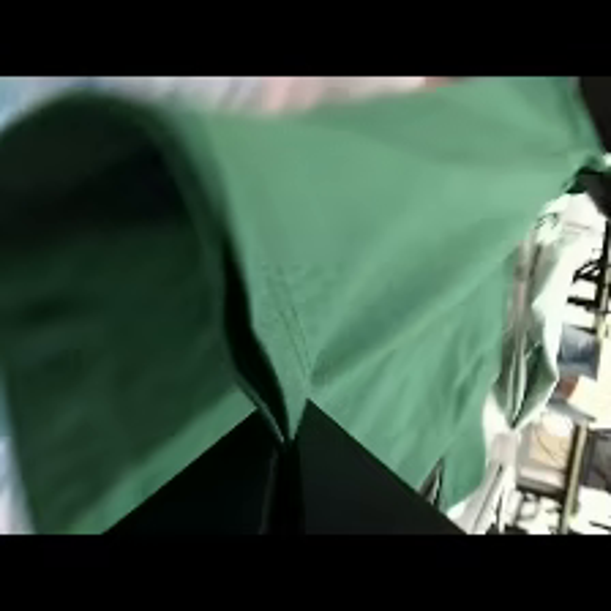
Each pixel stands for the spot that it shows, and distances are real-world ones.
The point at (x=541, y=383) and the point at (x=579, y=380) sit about 136.8 cm from each other.
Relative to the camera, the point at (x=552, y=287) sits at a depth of 87.7 cm.
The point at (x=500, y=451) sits 94.8 cm from the camera.
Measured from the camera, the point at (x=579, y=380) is 218.0 cm away.
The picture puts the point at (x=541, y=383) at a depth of 96.0 cm.
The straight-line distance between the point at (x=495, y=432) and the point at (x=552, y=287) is 21.0 cm.
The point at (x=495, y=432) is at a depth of 89.5 cm.
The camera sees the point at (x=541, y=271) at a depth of 86.7 cm.
